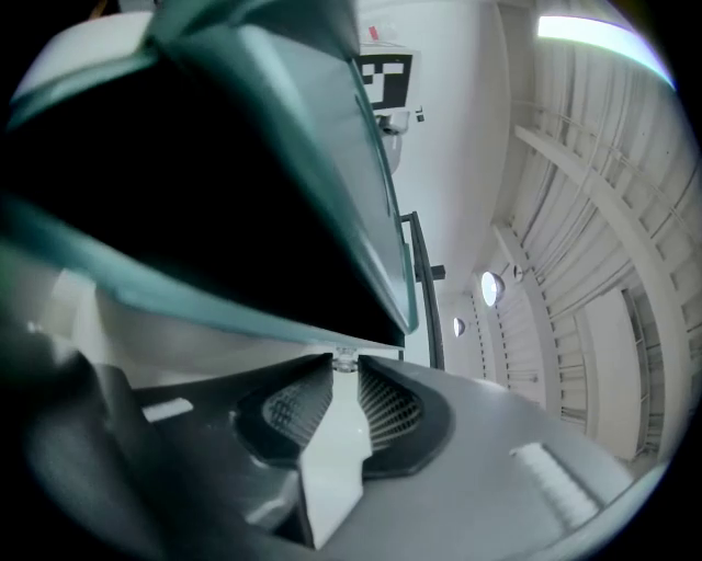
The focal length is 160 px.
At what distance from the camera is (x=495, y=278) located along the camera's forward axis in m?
1.834

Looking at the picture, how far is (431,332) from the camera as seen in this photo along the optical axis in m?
0.892

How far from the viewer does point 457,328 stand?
3643 millimetres
